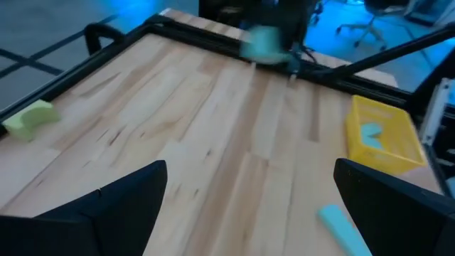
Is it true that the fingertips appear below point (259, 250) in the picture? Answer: No.
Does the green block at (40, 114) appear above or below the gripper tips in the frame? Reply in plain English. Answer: In the frame, the green block at (40, 114) is above the gripper tips.
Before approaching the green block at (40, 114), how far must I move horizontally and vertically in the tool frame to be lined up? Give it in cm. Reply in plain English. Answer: The sideways and vertical offset from the gripper's axis to the green block at (40, 114) is 31.3 centimetres to the left and 4.4 centimetres down.
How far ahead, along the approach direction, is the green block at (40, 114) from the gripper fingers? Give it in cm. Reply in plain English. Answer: The approach-axis offset between the TCP and the green block at (40, 114) is 25.2 centimetres.
